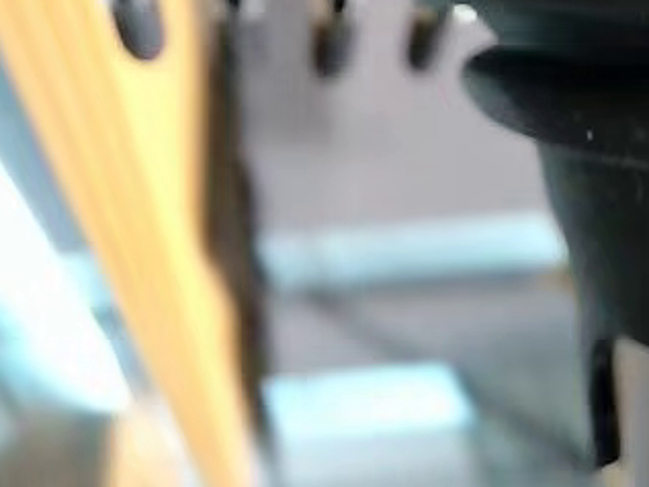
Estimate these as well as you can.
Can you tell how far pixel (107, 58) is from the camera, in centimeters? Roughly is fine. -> 27 centimeters
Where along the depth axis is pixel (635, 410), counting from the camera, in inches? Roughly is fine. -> 3 inches
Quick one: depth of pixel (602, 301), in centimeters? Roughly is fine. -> 8 centimeters
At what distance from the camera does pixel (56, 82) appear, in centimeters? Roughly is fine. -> 28 centimeters
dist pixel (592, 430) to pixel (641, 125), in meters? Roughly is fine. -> 0.06 meters
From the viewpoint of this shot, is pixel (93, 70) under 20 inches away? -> Yep
